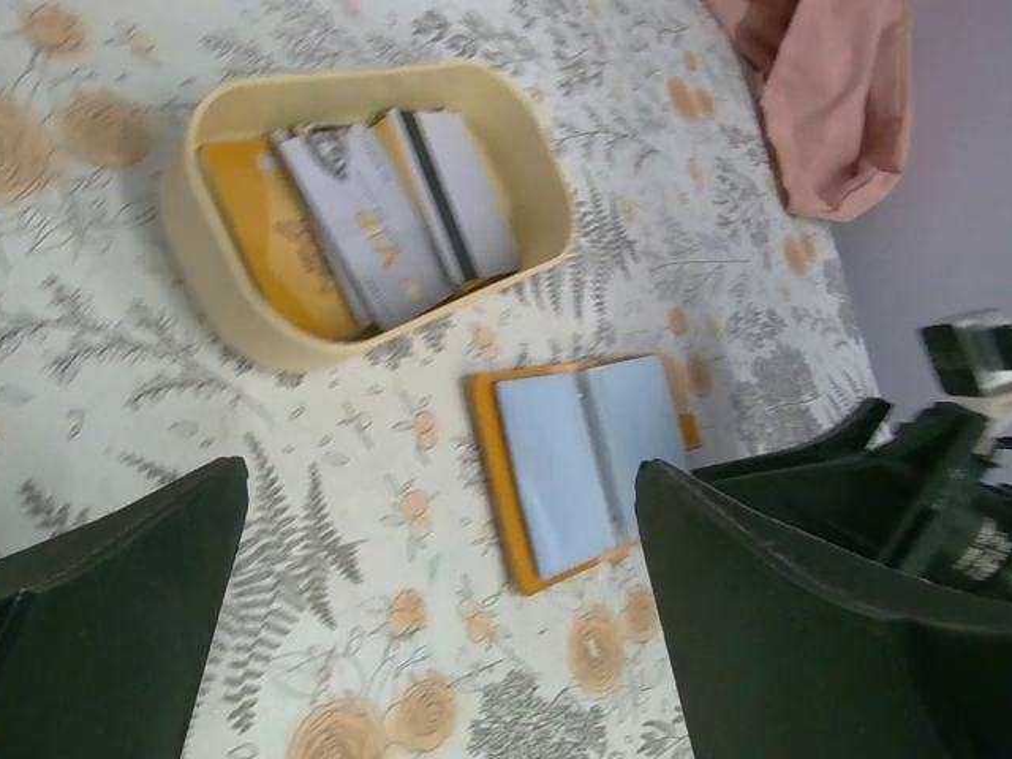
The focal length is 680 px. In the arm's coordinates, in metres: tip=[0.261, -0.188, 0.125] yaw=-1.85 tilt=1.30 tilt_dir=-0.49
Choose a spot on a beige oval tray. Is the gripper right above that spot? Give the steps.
Beige oval tray: at (255, 106)
Going straight down, the gripper lands at: (235, 532)
Gap right in the picture ≈ -0.025 m, ignoring height (the point only appears right of the landing spot because of the viewpoint)
Gap up in the picture ≈ 0.148 m
Picture right, in the arm's axes = (cos(yaw), sin(yaw)) = (cos(-1.85), sin(-1.85)) = (-0.276, -0.961)
Picture up, in the arm's axes = (-sin(yaw), cos(yaw)) = (0.961, -0.276)
Move = gap right × picture right + gap up × picture up = -0.025 × (-0.276, -0.961) + 0.148 × (0.961, -0.276) = (0.149, -0.017) m
Target = tip + move = (0.261, -0.188) + (0.149, -0.017) = (0.410, -0.205) m
Distance to move = √(0.149² + (-0.017)²) = 0.150 m
Lined up (within 0.02 m)? 0.150 ≥ 0.02, so no
